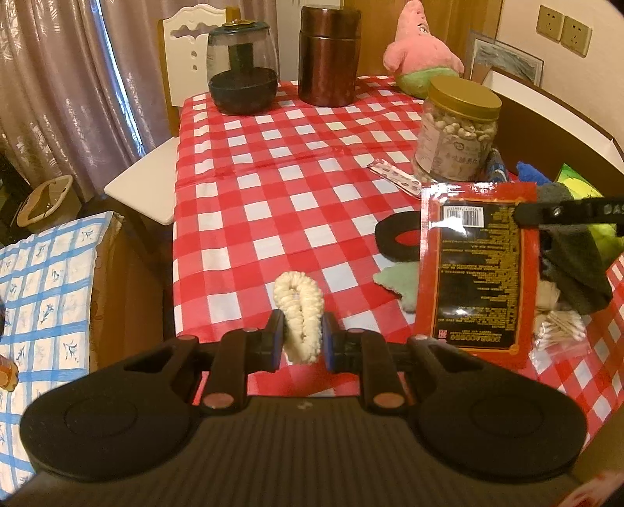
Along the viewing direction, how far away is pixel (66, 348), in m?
Roughly 0.463 m
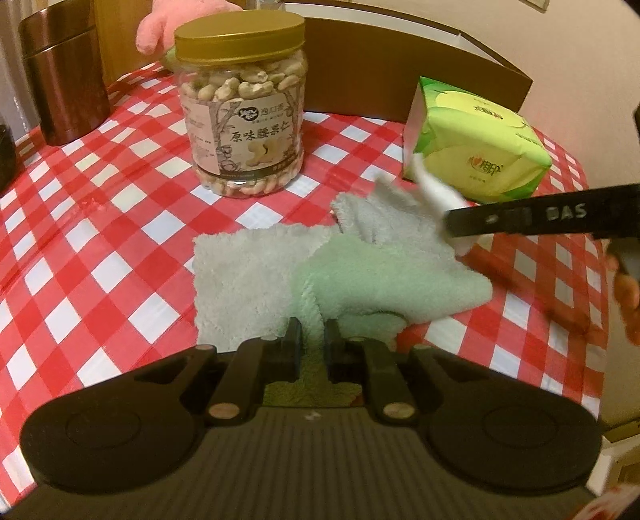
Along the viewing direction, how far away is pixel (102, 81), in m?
Roughly 0.278 m
